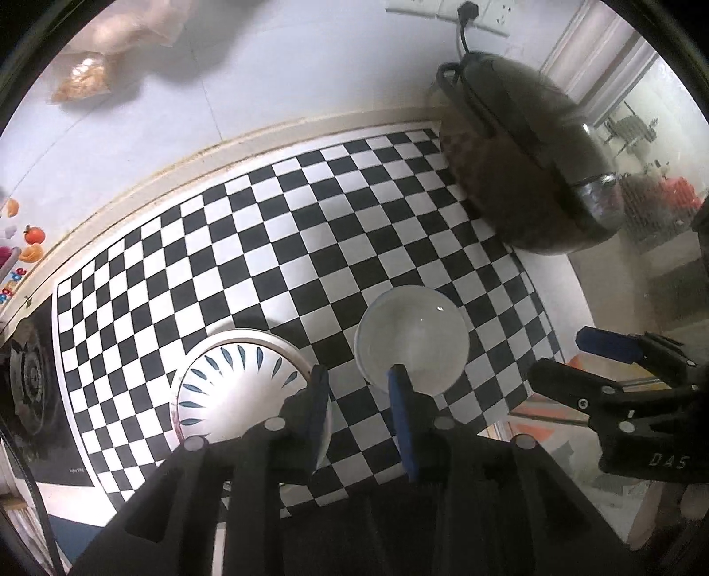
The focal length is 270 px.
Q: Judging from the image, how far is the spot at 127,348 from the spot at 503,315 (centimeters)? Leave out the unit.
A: 58
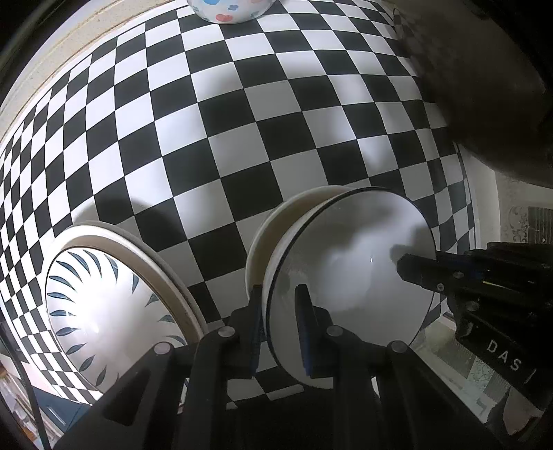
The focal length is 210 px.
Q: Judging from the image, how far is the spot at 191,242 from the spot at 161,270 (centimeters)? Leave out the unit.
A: 4
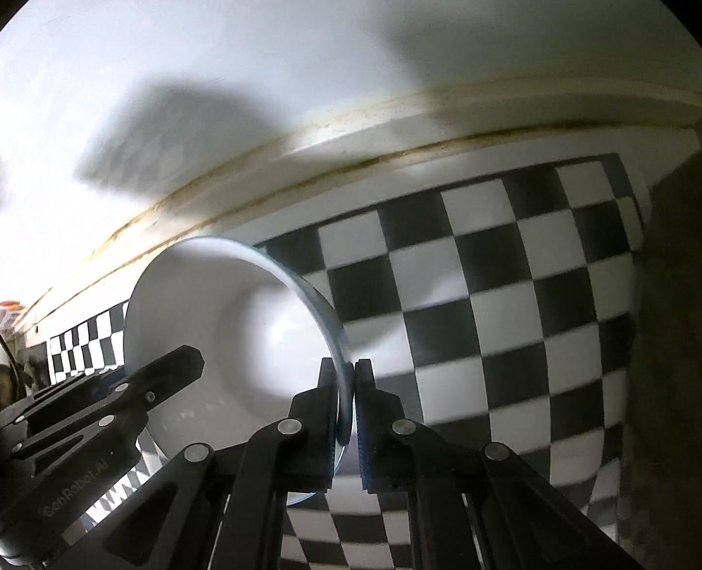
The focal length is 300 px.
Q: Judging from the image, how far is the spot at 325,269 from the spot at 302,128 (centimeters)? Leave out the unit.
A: 9
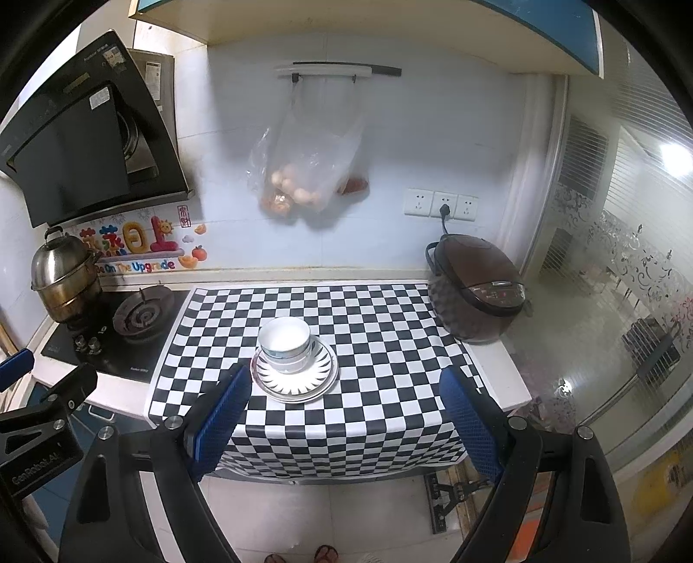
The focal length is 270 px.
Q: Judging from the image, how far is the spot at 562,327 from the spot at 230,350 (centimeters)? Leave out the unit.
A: 96
